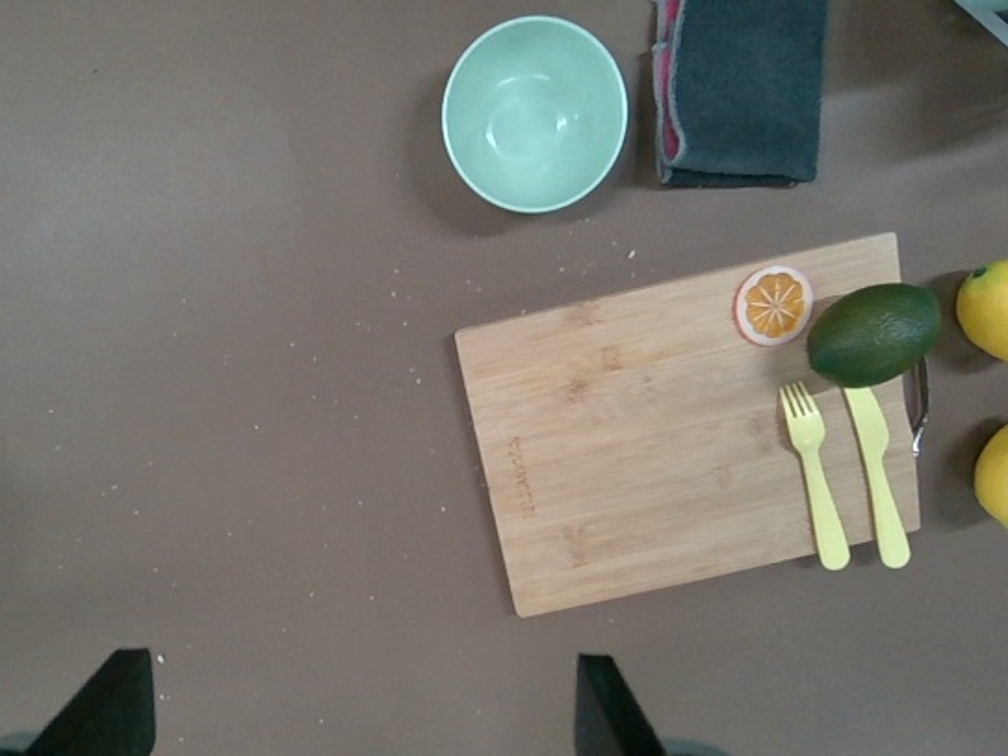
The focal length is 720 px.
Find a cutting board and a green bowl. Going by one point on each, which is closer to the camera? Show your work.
Cutting board: at (643, 470), depth ≈ 55.4 cm
Green bowl: at (535, 101), depth ≈ 49.4 cm
Compare the depths: 49.4 < 55.4
Closer: green bowl
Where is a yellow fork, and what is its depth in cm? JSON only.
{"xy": [808, 430], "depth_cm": 53.5}
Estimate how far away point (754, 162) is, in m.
0.49
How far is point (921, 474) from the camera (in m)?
0.57
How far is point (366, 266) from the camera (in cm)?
53.3
